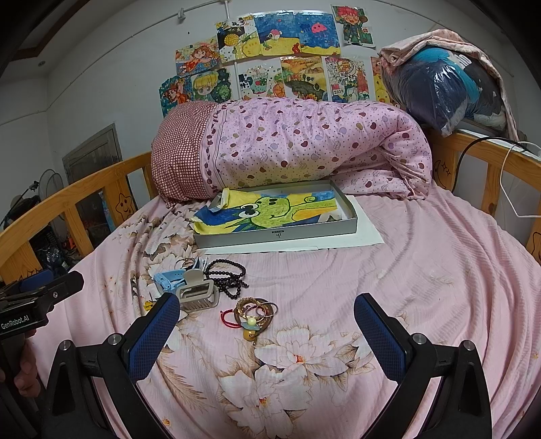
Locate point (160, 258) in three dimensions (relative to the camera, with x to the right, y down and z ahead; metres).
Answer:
(-0.235, 0.051, 0.415)

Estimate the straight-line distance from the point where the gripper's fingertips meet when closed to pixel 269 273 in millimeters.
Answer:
214

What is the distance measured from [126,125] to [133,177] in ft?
1.405

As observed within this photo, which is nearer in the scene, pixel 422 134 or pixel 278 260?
pixel 278 260

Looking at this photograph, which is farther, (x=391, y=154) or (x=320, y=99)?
(x=320, y=99)

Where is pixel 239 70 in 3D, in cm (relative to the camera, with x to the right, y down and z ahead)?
(-16.8, -99.5, 95.8)

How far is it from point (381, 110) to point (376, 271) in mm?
425

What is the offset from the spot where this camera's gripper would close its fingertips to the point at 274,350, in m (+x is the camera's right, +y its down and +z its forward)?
(0.007, 0.099, 0.090)

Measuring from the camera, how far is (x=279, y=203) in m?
0.573

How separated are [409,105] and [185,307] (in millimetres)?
800

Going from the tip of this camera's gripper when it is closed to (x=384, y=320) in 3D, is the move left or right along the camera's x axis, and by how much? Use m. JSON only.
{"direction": "right", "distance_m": 0.051}

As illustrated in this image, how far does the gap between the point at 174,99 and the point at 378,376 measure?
154.9 centimetres

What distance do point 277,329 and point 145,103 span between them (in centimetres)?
157.0

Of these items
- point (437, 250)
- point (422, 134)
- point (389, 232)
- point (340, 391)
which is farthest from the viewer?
point (422, 134)

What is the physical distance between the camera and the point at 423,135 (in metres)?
0.408

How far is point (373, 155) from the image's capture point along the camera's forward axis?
0.532 m

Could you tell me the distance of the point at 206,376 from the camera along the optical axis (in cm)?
18.7

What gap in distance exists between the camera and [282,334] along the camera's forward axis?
0.236 meters

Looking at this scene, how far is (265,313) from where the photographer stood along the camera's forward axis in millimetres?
271

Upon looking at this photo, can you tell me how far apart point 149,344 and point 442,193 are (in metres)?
0.669

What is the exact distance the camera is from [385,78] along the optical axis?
585 millimetres

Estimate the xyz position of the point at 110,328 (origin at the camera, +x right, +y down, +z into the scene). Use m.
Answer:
(-0.254, 0.152, 0.240)

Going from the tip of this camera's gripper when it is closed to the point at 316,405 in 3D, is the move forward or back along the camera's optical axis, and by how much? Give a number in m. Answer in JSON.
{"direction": "forward", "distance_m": 0.019}

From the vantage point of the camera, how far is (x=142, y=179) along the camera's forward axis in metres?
1.328

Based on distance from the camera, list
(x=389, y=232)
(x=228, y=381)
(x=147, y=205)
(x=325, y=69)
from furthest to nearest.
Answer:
(x=325, y=69) → (x=147, y=205) → (x=389, y=232) → (x=228, y=381)

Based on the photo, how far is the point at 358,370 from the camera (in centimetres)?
16.6

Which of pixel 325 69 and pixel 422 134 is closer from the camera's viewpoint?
pixel 422 134
